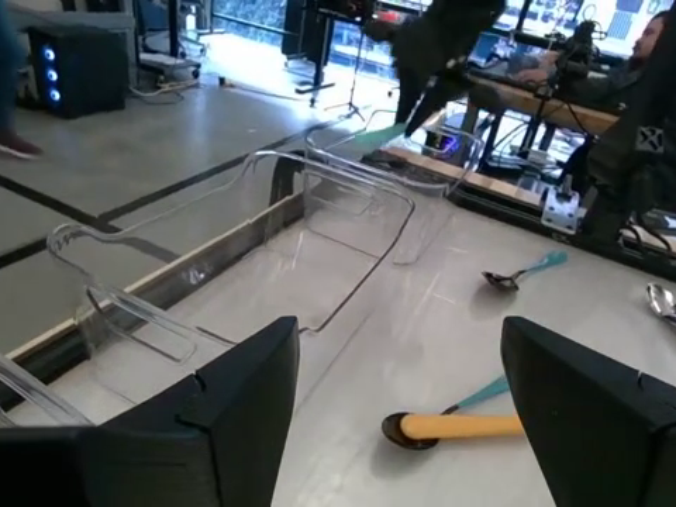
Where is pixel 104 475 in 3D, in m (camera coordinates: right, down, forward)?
(-0.020, 0.019, 0.039)

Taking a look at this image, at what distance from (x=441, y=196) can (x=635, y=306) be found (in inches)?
12.01

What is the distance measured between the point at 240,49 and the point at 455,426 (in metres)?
4.49

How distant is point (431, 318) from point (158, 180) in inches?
83.90

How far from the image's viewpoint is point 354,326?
430 mm

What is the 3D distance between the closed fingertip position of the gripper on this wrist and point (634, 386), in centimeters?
5.1

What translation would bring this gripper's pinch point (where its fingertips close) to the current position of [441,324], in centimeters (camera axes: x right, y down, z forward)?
(8.8, 5.1, 34.3)

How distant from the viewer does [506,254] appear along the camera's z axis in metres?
0.60

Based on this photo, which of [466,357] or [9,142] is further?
[9,142]

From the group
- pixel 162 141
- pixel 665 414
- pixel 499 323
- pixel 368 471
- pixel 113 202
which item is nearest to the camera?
pixel 665 414

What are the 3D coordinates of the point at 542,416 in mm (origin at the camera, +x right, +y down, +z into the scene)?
(39, 31, 85)

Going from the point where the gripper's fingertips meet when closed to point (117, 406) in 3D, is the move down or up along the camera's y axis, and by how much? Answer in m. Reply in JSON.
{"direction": "down", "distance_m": 0.086}

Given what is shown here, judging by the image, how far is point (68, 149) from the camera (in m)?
2.44

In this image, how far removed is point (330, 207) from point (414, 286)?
179 millimetres

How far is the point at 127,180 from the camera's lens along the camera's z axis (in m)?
2.25

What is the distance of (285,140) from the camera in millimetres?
3033

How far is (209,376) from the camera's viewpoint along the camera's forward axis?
0.247 feet

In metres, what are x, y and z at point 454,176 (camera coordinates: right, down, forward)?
(0.195, -0.128, 0.755)

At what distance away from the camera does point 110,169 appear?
2.33 metres

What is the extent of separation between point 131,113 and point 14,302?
6.443 feet

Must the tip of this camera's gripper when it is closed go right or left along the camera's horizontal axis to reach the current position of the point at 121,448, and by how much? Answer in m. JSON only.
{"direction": "left", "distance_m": 0.035}

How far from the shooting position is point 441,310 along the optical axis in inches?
18.58

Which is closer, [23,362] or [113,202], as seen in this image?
[23,362]

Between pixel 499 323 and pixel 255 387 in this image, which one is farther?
pixel 499 323

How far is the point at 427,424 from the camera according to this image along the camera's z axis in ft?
1.08

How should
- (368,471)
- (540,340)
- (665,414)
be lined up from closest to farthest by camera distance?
(665,414) < (540,340) < (368,471)

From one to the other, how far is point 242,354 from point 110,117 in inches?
129.94
